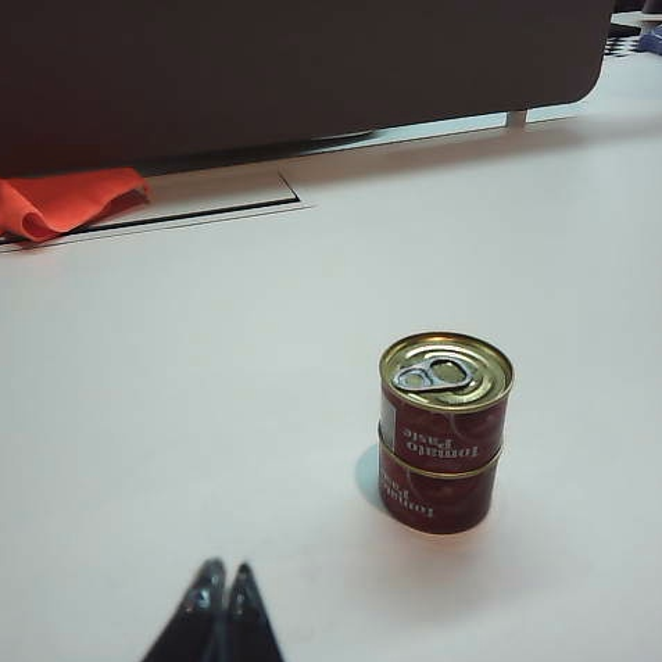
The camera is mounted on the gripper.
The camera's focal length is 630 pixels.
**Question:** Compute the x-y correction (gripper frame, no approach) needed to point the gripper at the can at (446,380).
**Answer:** 7.1 cm right, 6.1 cm down

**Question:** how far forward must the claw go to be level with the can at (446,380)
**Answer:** about 15.0 cm

